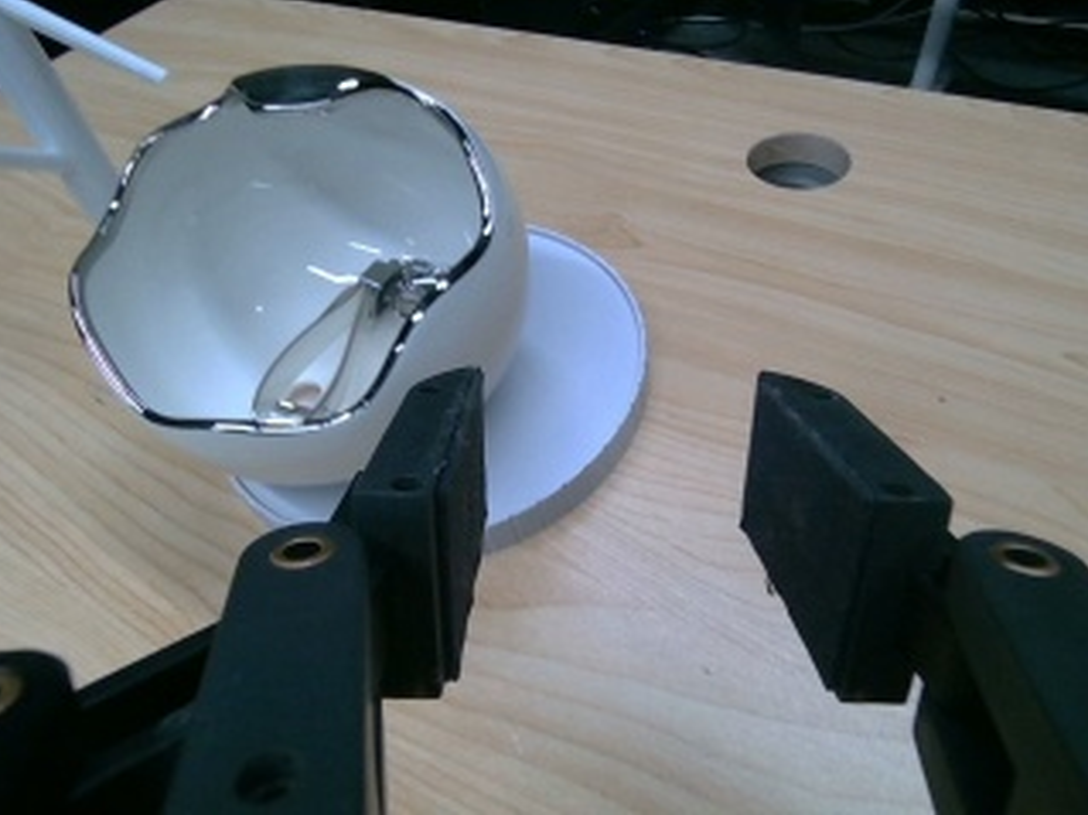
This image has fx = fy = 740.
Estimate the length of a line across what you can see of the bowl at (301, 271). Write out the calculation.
True span ≈ 12.6 cm
Opposite edges: (114, 388), (488, 156)
Span in the image = √((488 - 114)² + (388 - 156)²) = 440 px
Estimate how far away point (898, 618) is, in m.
0.08
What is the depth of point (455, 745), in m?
0.21
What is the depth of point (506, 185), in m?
0.22
